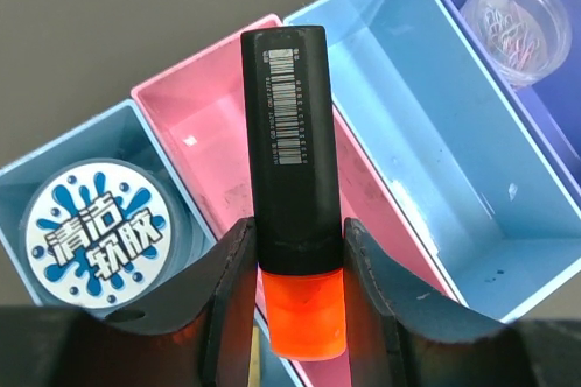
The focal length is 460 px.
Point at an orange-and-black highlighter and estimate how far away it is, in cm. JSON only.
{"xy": [286, 65], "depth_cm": 12.8}
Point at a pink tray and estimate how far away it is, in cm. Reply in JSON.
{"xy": [190, 103], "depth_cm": 24.5}
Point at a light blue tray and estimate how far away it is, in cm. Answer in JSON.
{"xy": [504, 231], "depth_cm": 27.4}
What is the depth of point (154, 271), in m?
0.182
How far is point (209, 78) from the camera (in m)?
0.229
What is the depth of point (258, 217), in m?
0.130
